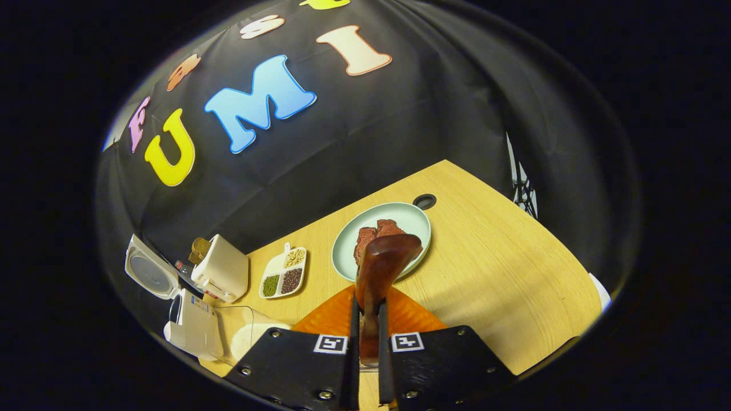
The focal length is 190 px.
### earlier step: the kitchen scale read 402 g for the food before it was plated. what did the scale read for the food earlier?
402 g

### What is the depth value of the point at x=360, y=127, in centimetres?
52.0 cm

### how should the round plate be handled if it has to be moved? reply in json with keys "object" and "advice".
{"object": "round plate", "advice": "grip it by the rim and keep it level so the food on it doesn't slide off"}

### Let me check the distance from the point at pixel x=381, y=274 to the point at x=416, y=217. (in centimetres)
26.8 cm

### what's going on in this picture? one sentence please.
a gripper holds a dark reddish-brown wooden-looking item over a light wood table with a plate of reddish-brown food, a small divided dish and some white containers, in front of a black curtain with colourful letters.

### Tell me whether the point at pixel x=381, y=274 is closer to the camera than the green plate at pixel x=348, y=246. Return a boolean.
True

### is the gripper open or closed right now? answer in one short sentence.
it's closed around a brown item.

